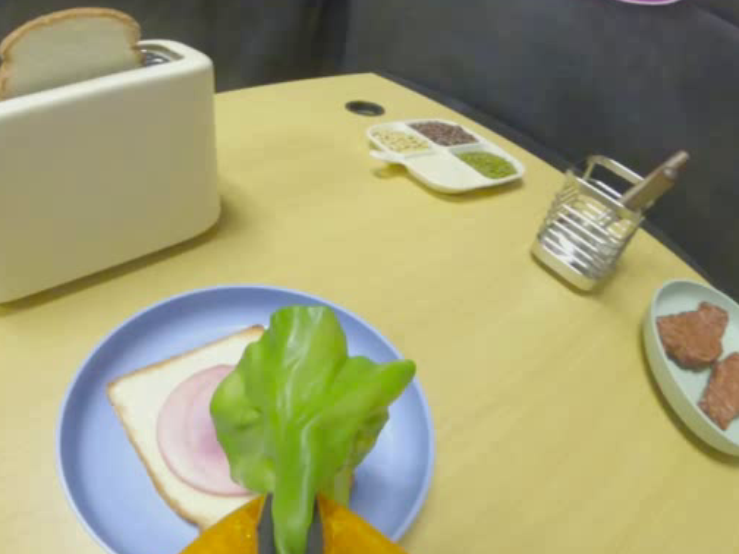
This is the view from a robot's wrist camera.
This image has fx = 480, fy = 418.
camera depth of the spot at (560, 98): 63 centimeters
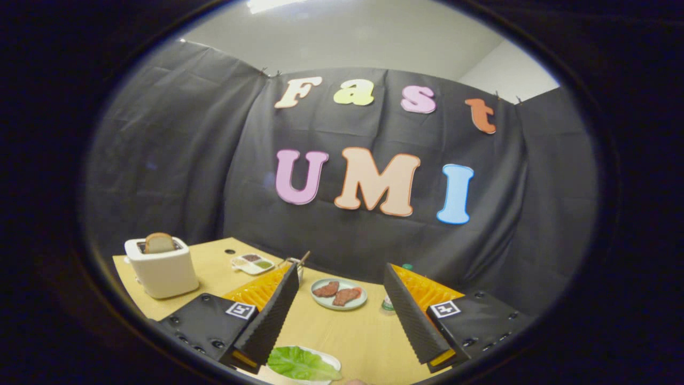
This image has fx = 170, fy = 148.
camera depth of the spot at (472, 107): 64 centimeters
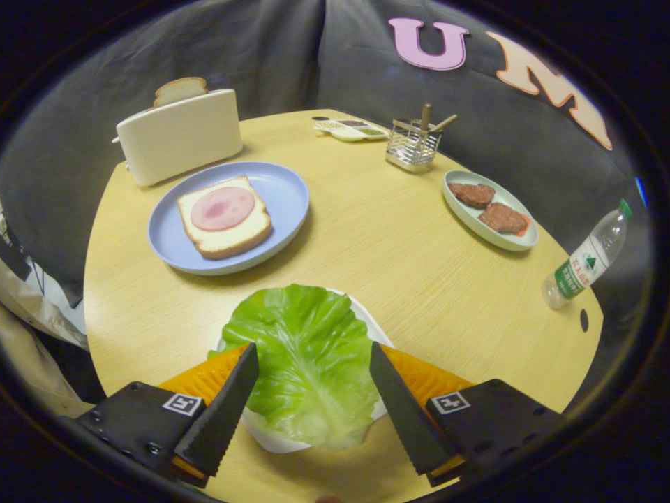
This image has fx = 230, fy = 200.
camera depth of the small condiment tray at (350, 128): 51 centimeters
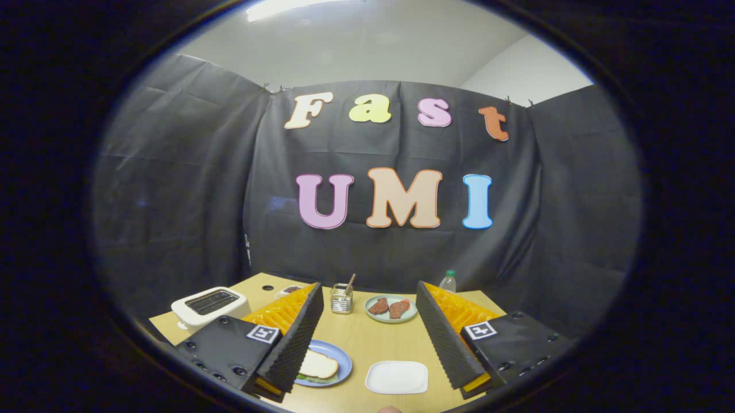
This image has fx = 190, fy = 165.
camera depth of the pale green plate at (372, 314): 58 centimeters
